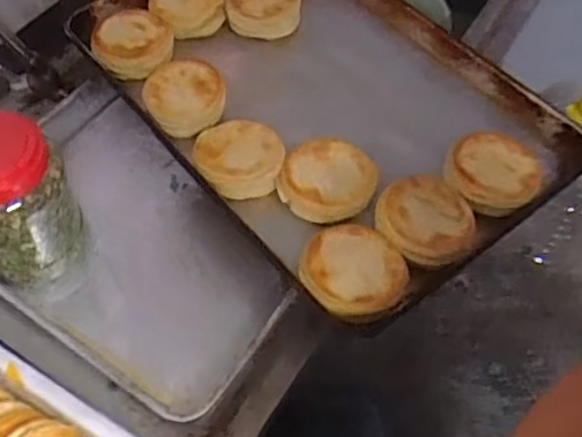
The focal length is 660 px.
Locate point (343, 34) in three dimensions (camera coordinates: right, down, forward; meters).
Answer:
(0.073, -0.260, 0.932)

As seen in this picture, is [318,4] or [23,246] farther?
[318,4]

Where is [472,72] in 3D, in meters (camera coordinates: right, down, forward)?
(0.248, -0.201, 0.919)

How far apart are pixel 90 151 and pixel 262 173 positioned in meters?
0.253

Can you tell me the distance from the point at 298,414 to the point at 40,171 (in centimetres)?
65.7

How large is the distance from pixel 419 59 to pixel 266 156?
30.5 cm

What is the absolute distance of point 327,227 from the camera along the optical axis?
2.534ft

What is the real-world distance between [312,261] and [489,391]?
1051 mm

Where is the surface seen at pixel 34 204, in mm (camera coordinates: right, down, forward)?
(-265, -14, 666)

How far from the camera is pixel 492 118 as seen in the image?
89.5 cm

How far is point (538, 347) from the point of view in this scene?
5.568 feet

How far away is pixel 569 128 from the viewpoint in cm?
87.8

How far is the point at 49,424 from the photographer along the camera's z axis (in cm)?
55.7

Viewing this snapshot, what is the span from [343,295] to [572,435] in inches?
12.11

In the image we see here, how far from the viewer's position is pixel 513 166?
2.696ft

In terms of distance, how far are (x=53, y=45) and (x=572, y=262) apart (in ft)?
4.886

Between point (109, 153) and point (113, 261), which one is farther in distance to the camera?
point (109, 153)

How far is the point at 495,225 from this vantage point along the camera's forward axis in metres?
0.800

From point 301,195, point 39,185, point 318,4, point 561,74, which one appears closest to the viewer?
point 39,185

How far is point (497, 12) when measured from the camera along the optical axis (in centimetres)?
128.1

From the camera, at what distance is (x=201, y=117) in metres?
0.822

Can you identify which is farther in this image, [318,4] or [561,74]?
[561,74]

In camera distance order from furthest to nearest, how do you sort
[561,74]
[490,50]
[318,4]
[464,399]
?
[561,74] > [464,399] > [490,50] > [318,4]
